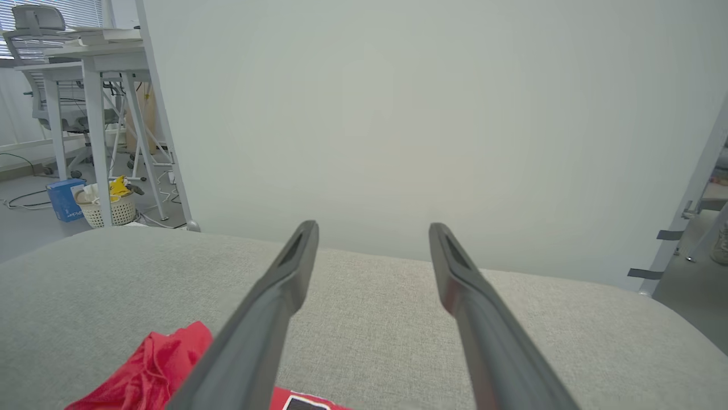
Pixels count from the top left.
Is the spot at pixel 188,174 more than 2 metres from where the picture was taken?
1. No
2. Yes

1. No

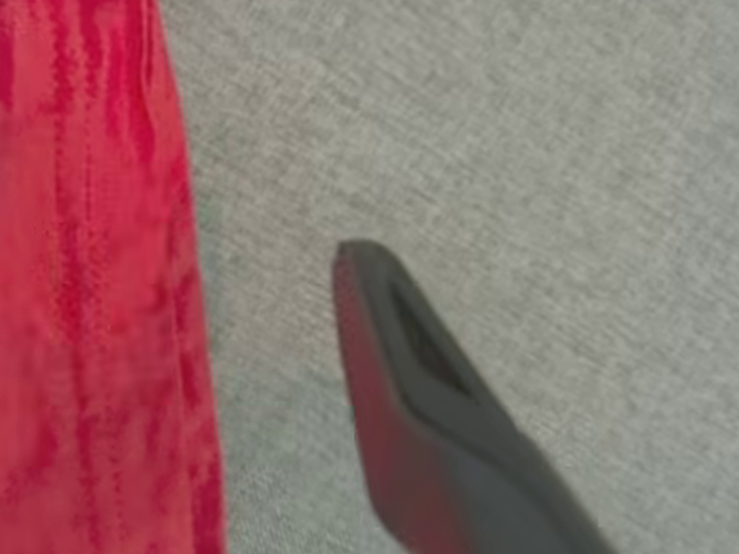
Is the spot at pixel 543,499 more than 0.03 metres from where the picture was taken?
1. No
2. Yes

2. Yes

